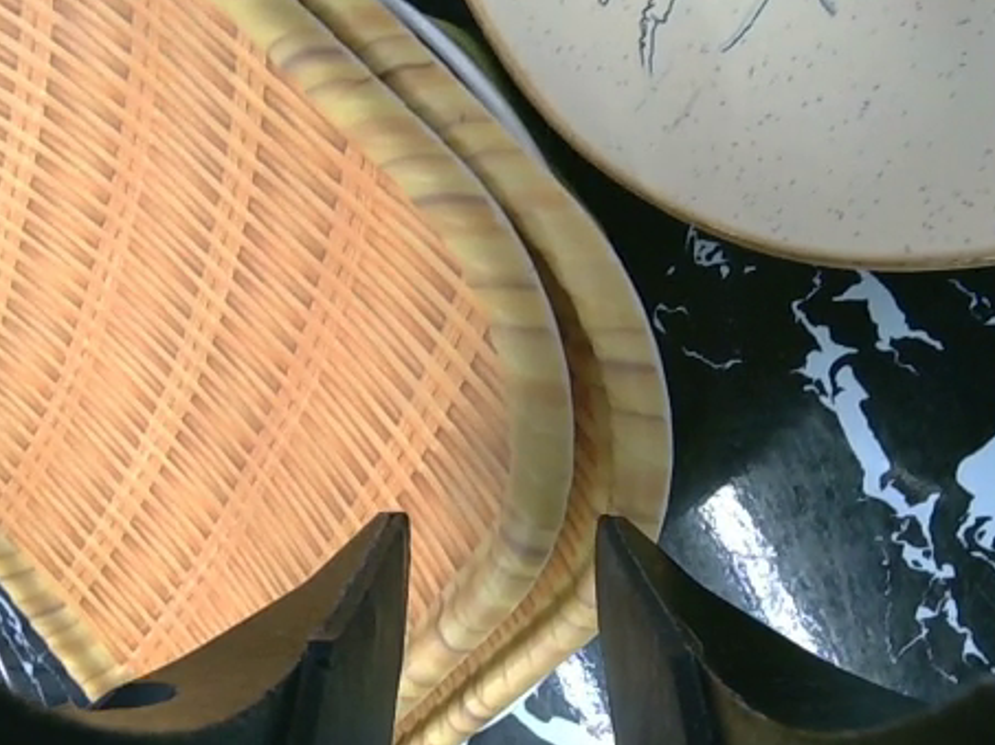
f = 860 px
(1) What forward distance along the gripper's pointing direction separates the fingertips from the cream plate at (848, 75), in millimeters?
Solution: 55 millimeters
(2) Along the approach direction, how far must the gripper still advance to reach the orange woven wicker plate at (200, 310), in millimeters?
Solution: 71 millimeters
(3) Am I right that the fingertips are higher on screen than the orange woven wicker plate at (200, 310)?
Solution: no
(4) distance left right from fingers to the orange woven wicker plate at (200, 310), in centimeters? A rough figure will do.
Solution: 7 centimeters left
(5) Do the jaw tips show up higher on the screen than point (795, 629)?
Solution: yes
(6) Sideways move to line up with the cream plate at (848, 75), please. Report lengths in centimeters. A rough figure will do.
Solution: 6 centimeters right
